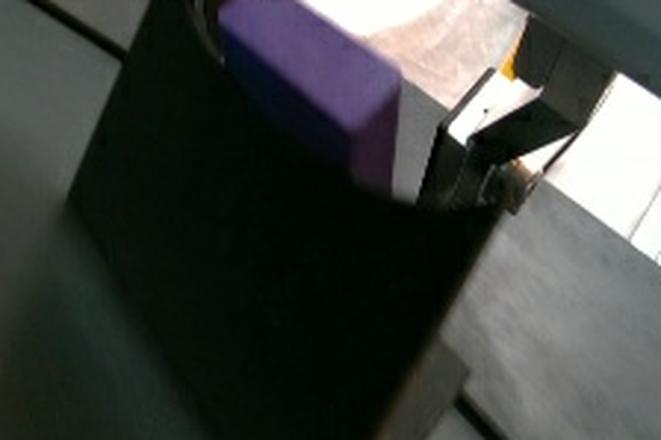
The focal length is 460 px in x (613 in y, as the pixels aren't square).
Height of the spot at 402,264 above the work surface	2 in
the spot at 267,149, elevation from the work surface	2 in
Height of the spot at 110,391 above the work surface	0 in
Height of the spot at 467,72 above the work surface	8 in
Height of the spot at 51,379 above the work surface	0 in
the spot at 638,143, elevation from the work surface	9 in
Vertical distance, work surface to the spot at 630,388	3 in
